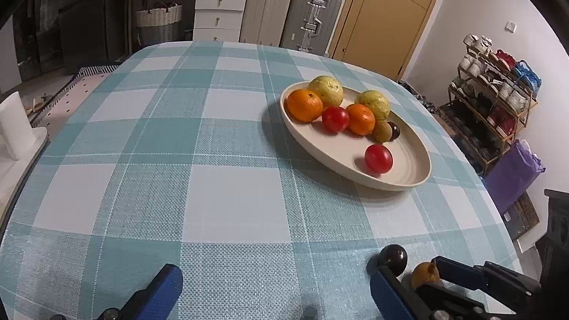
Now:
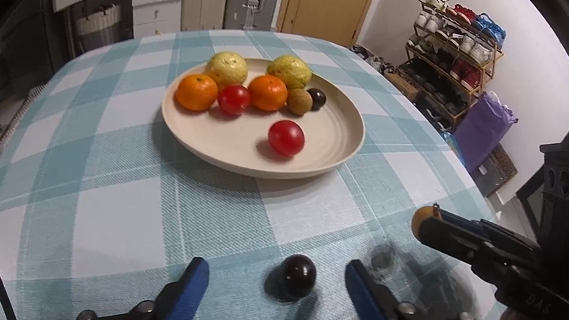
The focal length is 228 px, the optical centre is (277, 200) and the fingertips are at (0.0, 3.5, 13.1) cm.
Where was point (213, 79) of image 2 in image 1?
[320, 98]
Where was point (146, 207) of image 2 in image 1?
[269, 191]
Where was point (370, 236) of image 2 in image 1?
[432, 244]
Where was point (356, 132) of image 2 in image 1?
[424, 165]
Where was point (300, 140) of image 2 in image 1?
[389, 162]
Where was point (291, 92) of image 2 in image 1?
[377, 122]
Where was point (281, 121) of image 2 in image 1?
[377, 145]
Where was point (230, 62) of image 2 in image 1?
[334, 87]
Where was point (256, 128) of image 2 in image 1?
[352, 146]
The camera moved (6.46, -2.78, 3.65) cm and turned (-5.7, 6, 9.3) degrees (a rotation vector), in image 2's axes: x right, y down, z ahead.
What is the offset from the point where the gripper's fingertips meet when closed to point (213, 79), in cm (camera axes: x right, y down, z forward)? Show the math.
Match in image 1: (320, 98)
Lens distortion: too large to triangulate
Depth by eye ≈ 19.8 cm
Right of the camera ≈ -6.3 cm
Down from the camera ≈ -12.1 cm
Offset = (right, down, depth) - fingertips = (-6.3, -12.1, 19.8) - (0.0, 3.5, 13.1) = (-6.3, -15.6, 6.7) cm
Between the fingers? no
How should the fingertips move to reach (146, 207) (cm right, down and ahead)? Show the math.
Match in image 1: (269, 191)
Lens distortion: too large to triangulate
Depth by eye ≈ 14.3 cm
Right of the camera ≈ -9.3 cm
Down from the camera ≈ 0.5 cm
Offset = (right, down, depth) - fingertips = (-9.3, 0.5, 14.3) - (0.0, 3.5, 13.1) = (-9.3, -3.0, 1.2) cm
Between the fingers? no
